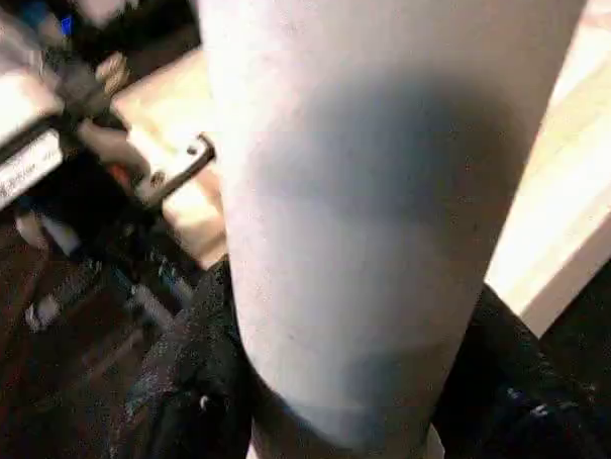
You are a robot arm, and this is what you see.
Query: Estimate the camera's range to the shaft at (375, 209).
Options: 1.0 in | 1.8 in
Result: 1.8 in
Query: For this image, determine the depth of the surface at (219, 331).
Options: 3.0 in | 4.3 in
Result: 3.0 in
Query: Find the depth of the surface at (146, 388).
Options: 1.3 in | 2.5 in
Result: 2.5 in
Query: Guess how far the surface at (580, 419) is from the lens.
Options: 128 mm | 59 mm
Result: 59 mm
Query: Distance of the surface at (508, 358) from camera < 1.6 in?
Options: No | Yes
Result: No
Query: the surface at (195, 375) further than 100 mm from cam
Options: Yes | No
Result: No
